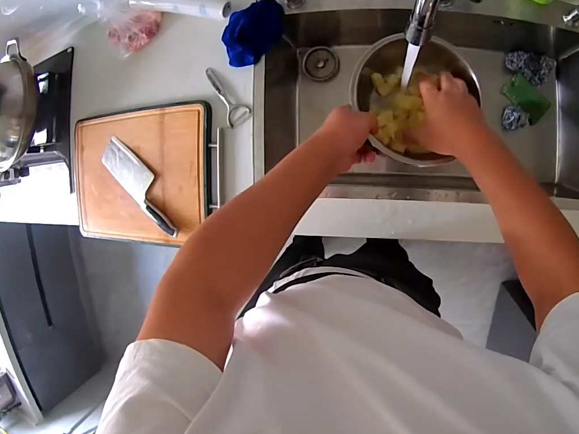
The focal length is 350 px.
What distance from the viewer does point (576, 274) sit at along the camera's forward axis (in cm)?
27.0

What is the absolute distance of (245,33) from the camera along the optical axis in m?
0.606

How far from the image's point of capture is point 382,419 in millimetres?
202

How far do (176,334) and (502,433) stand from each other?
0.901ft

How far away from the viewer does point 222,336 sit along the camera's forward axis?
0.315 m

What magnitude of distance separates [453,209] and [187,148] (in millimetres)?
555

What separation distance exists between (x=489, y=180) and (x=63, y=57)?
1092mm

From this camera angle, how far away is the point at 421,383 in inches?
8.94

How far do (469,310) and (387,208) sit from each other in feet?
3.117

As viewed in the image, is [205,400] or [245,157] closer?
[205,400]

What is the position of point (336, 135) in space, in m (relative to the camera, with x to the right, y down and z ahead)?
(0.058, -0.104, 0.433)

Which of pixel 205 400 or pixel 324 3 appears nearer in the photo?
pixel 205 400

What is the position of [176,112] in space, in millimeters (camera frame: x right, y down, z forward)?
(-247, -223, 701)

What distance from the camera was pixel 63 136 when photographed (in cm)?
84.8

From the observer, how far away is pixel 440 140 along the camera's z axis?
0.453 meters

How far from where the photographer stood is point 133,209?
2.529 ft

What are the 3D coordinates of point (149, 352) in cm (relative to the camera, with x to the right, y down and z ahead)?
(-11.7, 10.8, 25.4)

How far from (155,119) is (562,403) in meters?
0.828

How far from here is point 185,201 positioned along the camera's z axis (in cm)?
73.0

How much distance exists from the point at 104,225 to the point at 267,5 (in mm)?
652
